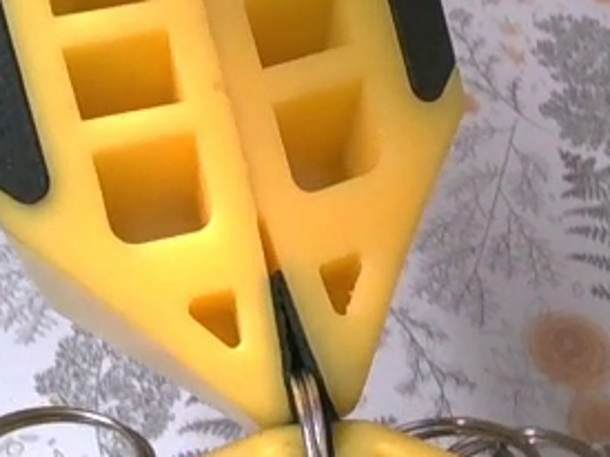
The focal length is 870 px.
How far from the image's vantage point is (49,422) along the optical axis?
346 millimetres

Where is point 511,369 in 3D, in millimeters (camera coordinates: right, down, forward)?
(91, 61, 392)

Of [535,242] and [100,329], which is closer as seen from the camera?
[100,329]

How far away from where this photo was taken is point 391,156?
0.304 ft

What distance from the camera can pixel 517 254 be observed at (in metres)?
0.44

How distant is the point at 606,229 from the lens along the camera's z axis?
0.46 meters

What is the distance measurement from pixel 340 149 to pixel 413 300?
318mm

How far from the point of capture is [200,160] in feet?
0.29

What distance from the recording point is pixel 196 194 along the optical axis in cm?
9.5

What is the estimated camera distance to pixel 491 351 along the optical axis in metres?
0.40

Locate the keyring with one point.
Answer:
[311,402]

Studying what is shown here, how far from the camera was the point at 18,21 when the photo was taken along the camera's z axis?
8.4cm

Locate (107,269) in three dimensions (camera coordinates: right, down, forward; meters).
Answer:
(-0.019, 0.004, 0.086)

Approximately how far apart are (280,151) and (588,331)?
13.78 inches

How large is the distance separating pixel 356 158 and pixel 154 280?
27 millimetres

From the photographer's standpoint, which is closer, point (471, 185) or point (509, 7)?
point (471, 185)

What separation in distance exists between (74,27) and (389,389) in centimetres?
31.2

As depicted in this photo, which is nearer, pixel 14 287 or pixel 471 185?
pixel 14 287
